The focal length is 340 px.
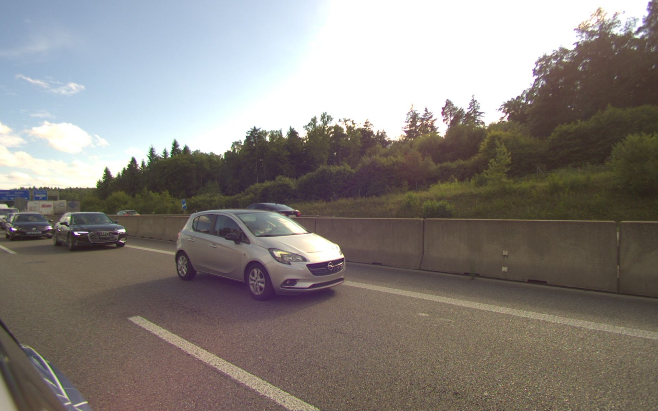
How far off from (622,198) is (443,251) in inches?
899

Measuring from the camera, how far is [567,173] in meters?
30.2

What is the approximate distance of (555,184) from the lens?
2586cm

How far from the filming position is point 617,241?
5743 mm

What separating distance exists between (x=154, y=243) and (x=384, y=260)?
12.1 meters

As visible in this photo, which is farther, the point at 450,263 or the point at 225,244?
the point at 450,263

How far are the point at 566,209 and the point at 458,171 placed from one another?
52.5 ft

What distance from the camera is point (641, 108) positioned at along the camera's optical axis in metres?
29.9

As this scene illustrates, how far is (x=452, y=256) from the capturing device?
758 centimetres

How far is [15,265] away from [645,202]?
103 ft

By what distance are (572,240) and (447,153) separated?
56.8 m

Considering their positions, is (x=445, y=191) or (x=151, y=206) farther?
(x=151, y=206)

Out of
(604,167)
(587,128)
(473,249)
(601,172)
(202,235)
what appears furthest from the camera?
(587,128)

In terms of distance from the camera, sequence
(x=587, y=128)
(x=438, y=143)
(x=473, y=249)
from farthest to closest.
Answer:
(x=438, y=143) → (x=587, y=128) → (x=473, y=249)

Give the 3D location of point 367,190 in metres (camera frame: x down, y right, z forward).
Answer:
(-1.73, 5.71, 44.81)

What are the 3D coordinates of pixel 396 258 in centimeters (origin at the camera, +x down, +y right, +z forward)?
(130, 179, 842)

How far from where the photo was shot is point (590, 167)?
95.8 feet

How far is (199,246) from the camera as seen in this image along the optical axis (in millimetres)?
6673

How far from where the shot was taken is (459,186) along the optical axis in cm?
3363

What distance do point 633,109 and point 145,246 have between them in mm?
37888

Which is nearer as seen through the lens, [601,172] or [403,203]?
[601,172]

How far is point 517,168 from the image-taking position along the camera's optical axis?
114ft

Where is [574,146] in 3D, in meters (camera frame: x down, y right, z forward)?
(-5.32, 23.72, 32.37)
